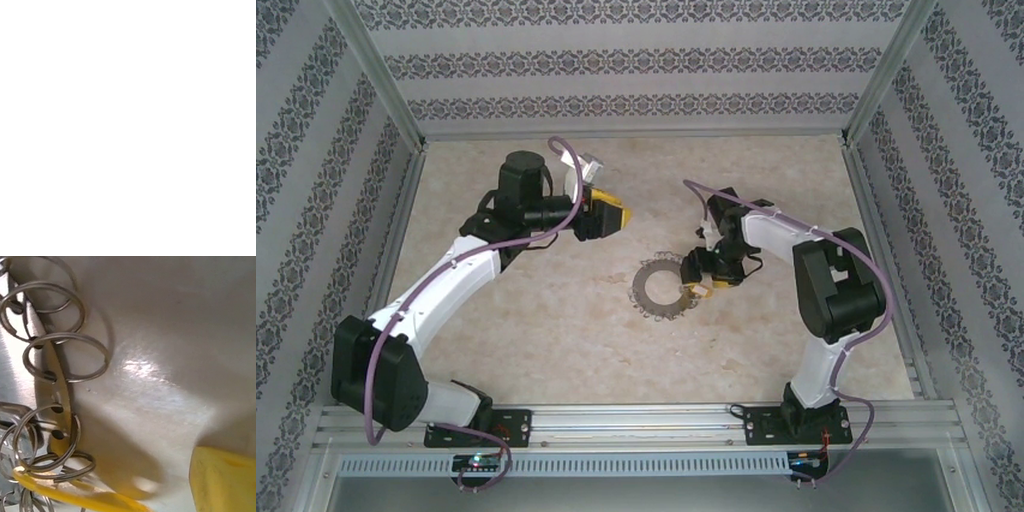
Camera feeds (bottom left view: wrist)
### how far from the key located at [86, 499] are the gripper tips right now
The fingertips are 12 mm from the key located at [86, 499].

